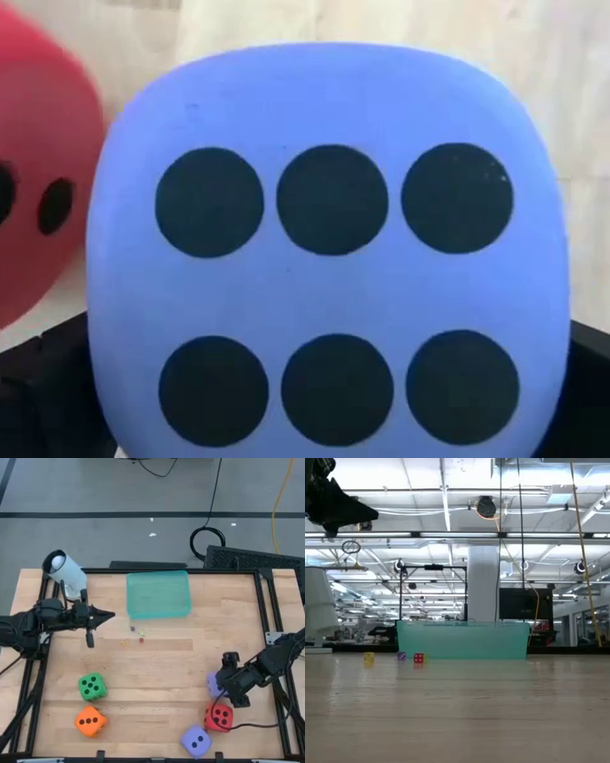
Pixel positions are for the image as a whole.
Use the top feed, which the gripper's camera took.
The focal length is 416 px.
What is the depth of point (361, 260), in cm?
6.2
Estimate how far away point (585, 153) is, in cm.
14.5
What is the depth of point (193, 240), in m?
0.063
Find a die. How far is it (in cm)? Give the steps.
Position in the image: (114, 369)
Edge pixels: (86, 251), (567, 251)
Apparent size = 567 - 86 = 481 px
Real size ≈ 7.5 cm
Depth = focal length · real size / apparent size = 416 · 7.5 / 481 = 6.5 cm
